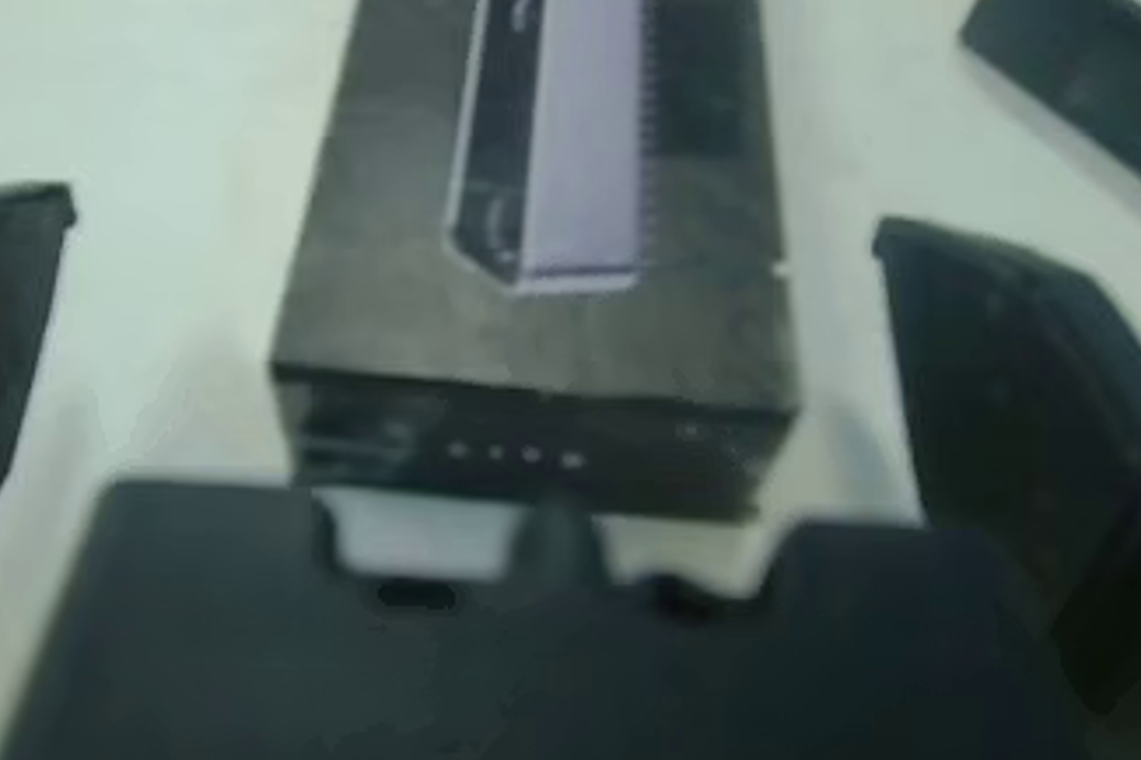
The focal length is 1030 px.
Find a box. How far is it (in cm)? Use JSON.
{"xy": [530, 306], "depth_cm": 10.4}
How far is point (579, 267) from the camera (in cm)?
10.7
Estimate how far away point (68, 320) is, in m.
0.134
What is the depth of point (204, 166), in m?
0.151
